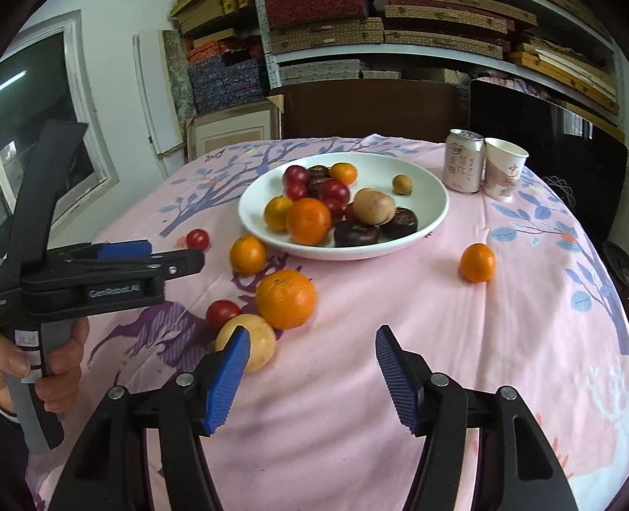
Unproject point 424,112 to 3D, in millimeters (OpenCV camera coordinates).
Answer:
(472, -623, 886)

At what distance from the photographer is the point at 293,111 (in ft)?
3.58

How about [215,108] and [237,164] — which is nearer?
[237,164]

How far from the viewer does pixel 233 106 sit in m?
1.14

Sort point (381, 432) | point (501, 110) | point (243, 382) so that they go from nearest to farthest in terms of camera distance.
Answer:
point (381, 432) → point (243, 382) → point (501, 110)

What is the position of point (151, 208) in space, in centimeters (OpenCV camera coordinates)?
(-32.3, -9.7, 42.0)

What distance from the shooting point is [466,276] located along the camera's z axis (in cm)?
20.4

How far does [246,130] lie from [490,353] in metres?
1.34

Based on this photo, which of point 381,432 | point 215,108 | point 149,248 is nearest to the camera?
point 381,432

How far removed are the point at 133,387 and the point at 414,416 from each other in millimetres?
222

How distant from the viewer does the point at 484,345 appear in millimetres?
155

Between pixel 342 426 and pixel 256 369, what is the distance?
7.0 centimetres

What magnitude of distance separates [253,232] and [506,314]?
248mm

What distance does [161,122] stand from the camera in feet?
3.73

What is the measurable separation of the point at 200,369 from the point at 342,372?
0.11 metres

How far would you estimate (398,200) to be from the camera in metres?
0.32

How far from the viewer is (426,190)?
0.988ft

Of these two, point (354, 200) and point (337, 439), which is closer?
point (337, 439)

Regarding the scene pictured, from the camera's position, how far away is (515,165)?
0.837ft

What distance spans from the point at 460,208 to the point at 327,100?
98.3cm

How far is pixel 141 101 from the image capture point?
96.3 centimetres

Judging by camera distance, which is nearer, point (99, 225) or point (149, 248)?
point (149, 248)

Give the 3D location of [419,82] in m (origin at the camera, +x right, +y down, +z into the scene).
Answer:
(0.443, -0.741, 0.816)
